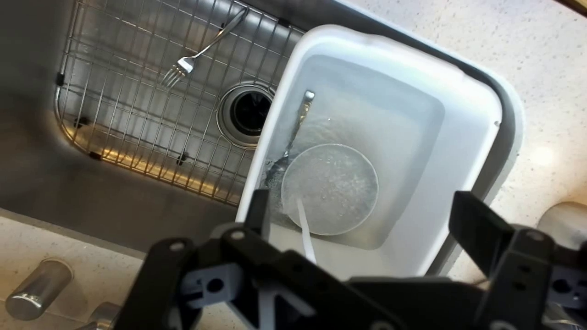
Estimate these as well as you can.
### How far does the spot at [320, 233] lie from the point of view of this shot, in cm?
Approximately 63.2 centimetres.

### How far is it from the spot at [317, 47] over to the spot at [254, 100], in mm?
roughly 234 millimetres

